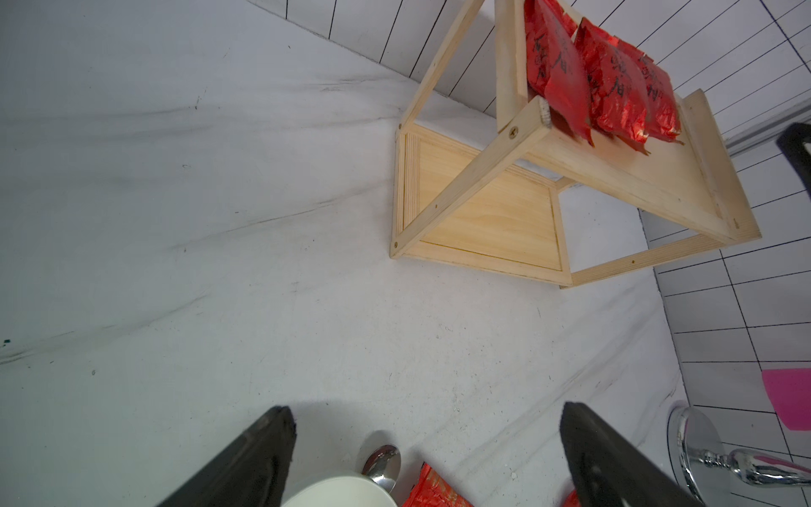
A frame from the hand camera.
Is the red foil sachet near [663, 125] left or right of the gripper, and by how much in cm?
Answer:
right 19.2
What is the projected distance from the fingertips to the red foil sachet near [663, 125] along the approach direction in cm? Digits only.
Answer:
18.1
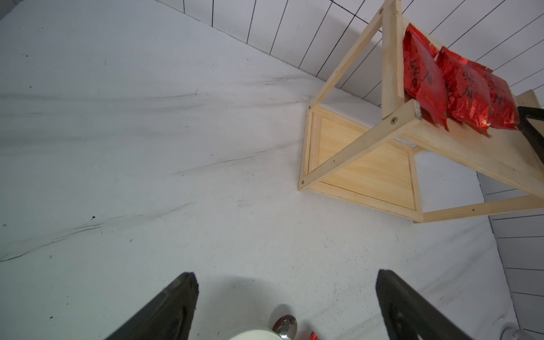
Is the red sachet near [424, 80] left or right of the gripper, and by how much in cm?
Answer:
right 13.1
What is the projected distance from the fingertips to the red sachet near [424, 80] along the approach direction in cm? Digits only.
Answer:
13.0
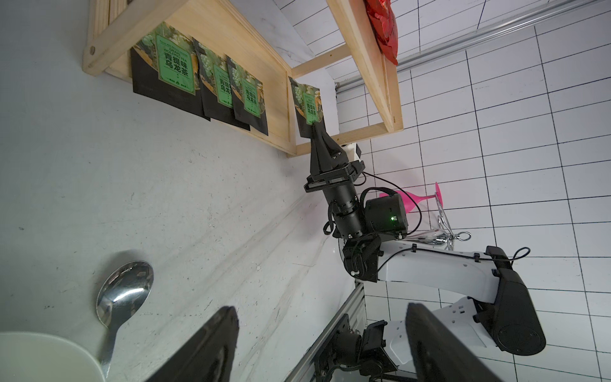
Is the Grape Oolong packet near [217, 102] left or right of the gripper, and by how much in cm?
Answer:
left 12.8
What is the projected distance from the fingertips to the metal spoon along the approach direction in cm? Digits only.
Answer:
6.4
